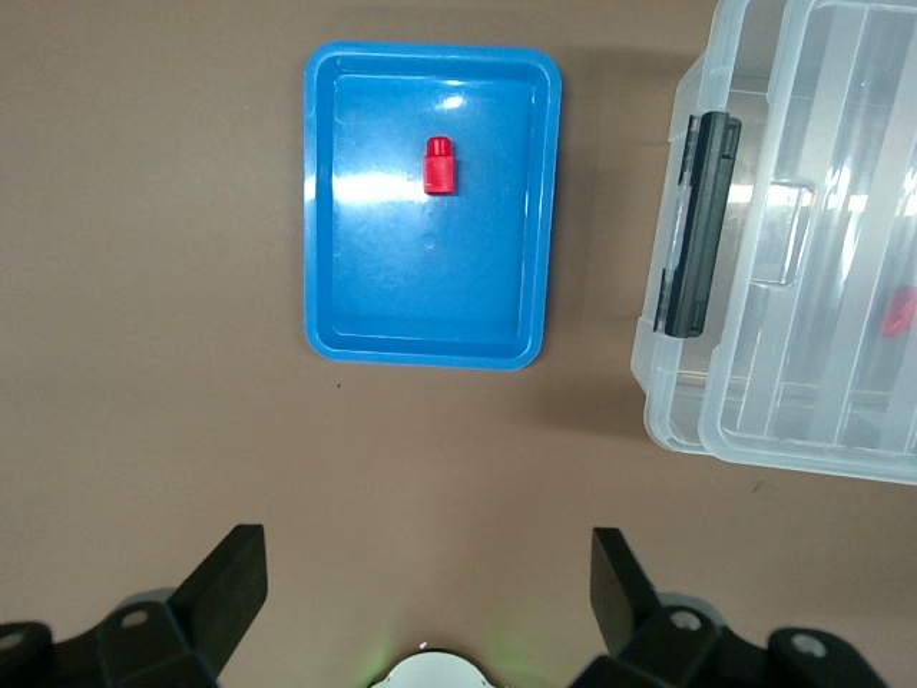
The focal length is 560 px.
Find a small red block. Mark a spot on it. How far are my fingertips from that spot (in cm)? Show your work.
Where the fingertips would meet: at (428, 560), depth ≈ 16.4 cm
Small red block: at (440, 164), depth ≈ 57.4 cm
Ahead = object depth − fingertip depth = 57.4 − 16.4 = 41.0 cm
Right of the fingertips ≈ -1.3 cm
Down from the fingertips ≈ -25.5 cm
Distance = √(ahead² + right² + down²) = √(41.0² + (-1.3)² + (-25.5)²) = 48.3 cm
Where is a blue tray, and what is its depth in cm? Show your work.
Position in the image: (323, 215)
Edges: (418, 364), (435, 46)
Size in the image = √((435 − 418)² + (364 − 46)²) = 318 px
True size ≈ 32.8 cm
Depth = focal length × true size ÷ size in the image = 560 × 32.8 ÷ 318 = 57.8 cm
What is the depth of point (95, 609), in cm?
72.9
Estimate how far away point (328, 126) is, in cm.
59.3
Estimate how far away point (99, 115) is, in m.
0.60
